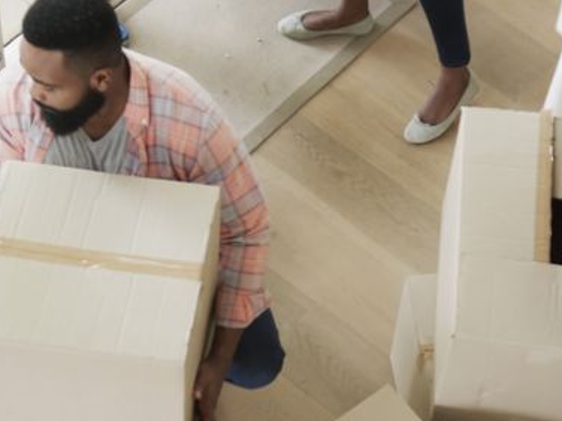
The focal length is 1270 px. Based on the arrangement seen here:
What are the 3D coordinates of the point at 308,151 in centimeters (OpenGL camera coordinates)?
(7, 14, -311)

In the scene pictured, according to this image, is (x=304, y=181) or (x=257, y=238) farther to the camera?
(x=304, y=181)

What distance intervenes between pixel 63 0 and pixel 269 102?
1.37 metres

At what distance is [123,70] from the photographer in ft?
6.47

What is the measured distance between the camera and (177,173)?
211 centimetres

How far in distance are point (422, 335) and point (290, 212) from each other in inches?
25.3

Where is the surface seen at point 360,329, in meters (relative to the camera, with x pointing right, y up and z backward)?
(0.18, -0.26, -2.80)

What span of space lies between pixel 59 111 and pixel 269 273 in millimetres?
1024

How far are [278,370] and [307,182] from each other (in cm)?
73

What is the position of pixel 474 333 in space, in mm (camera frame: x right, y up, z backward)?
(319, -204, -2077)

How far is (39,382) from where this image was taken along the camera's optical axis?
1813 mm

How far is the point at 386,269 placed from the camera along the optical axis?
290 cm

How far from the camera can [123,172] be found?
2072 mm

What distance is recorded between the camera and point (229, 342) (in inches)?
85.5

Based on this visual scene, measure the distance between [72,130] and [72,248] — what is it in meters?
0.24

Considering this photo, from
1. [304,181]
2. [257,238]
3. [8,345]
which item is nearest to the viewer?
[8,345]

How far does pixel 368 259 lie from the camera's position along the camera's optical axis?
2.92 m

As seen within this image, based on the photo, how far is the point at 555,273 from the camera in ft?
6.95

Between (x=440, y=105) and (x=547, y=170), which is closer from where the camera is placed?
(x=547, y=170)

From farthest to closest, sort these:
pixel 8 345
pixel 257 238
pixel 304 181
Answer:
pixel 304 181 > pixel 257 238 > pixel 8 345

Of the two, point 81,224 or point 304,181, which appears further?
point 304,181

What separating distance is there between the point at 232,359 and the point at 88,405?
430mm

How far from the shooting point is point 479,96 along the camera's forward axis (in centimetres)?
324
